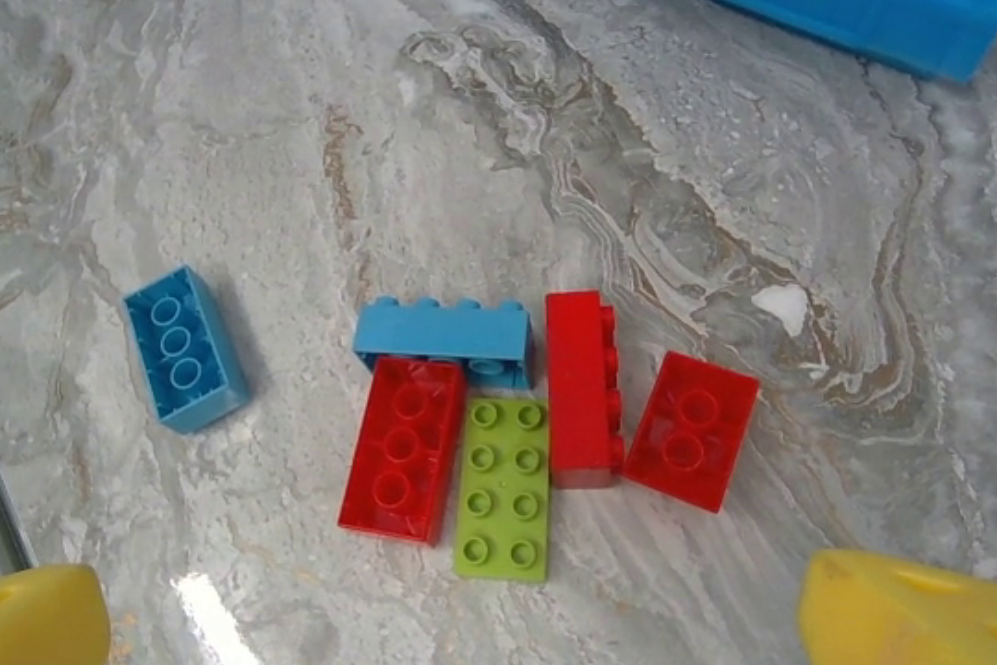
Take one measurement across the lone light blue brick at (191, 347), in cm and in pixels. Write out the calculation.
Real span ≈ 3.5 cm
Endpoints: (142, 365), (225, 335)
Span in the image = √((225 - 142)² + (365 - 335)²) = 88 px
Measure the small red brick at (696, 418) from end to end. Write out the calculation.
Real span ≈ 4.6 cm
Endpoints: (668, 494), (716, 366)
Span in the image = √((716 - 668)² + (494 - 366)²) = 137 px
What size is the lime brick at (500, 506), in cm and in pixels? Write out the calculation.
Real span ≈ 6.4 cm
Endpoints: (500, 396), (500, 579)
Span in the image = 579 - 396 = 183 px
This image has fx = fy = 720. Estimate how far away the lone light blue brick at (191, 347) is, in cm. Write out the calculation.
Distance from the camera = focal length × real span / span in the image = 720 × 3.5 / 88 = 28.6 cm
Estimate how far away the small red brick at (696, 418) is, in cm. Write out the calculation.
Distance from the camera = focal length × real span / span in the image = 720 × 4.6 / 137 = 24.2 cm
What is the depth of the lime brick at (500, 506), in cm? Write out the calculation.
Distance from the camera = focal length × real span / span in the image = 720 × 6.4 / 183 = 25.2 cm
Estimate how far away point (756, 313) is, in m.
0.274
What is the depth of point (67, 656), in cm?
8.6
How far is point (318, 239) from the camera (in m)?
0.329
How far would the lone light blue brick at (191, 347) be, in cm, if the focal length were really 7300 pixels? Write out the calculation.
Distance from the camera = focal length × real span / span in the image = 7300 × 3.5 / 88 = 290.3 cm
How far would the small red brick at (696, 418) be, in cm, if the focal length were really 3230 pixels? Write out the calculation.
Distance from the camera = focal length × real span / span in the image = 3230 × 4.6 / 137 = 108.5 cm
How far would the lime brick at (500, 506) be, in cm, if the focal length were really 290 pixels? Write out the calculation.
Distance from the camera = focal length × real span / span in the image = 290 × 6.4 / 183 = 10.1 cm
